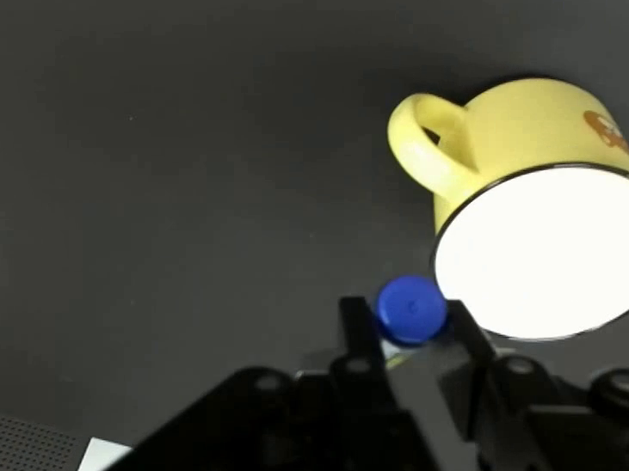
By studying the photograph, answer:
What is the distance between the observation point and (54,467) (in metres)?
0.923

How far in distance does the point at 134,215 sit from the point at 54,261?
0.078m

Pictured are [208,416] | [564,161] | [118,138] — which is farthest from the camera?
[118,138]

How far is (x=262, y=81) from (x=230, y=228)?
100 millimetres

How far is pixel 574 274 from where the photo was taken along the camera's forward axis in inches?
10.61

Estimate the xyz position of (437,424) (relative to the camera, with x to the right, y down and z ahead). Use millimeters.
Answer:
(95, 147, 487)

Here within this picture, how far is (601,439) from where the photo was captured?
3.82 inches

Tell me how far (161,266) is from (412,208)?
169 mm

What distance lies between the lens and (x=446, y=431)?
1.614 feet

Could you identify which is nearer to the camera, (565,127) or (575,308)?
(565,127)

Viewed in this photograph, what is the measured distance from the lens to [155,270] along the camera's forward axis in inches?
16.39

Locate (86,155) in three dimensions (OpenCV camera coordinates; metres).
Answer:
(-0.132, -0.046, 0.363)

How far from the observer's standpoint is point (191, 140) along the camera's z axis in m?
0.351

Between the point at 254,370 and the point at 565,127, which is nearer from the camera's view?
the point at 254,370

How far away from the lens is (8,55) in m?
0.330

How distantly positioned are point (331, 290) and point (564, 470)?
0.323m

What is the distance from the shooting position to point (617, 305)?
0.271 m

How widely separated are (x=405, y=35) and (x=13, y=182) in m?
0.247

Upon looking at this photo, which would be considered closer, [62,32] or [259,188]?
[62,32]

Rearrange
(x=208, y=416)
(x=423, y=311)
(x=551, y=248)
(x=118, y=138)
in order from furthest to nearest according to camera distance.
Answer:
1. (x=118, y=138)
2. (x=551, y=248)
3. (x=423, y=311)
4. (x=208, y=416)

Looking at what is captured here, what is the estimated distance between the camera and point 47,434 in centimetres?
95.2

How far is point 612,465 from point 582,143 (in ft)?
0.571

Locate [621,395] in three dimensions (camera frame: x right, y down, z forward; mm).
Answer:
(57, 30, 118)
